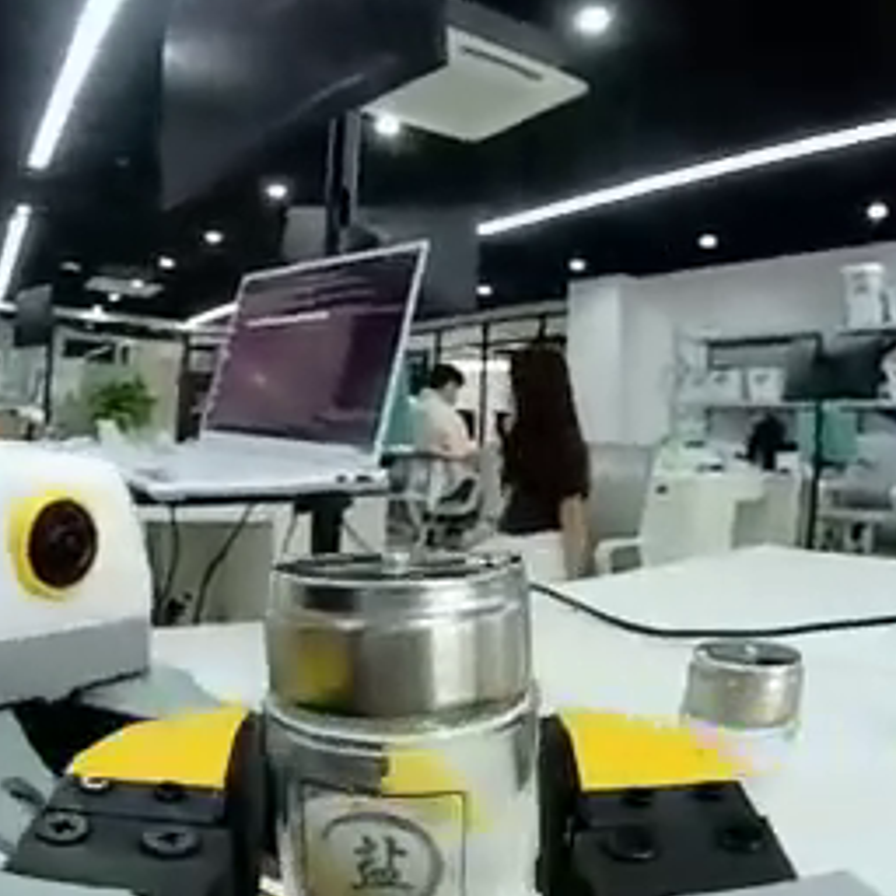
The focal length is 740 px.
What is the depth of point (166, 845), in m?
0.07
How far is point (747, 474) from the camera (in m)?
3.63
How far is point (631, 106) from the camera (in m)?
3.88
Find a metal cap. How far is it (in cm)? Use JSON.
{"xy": [376, 631], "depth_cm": 10.4}
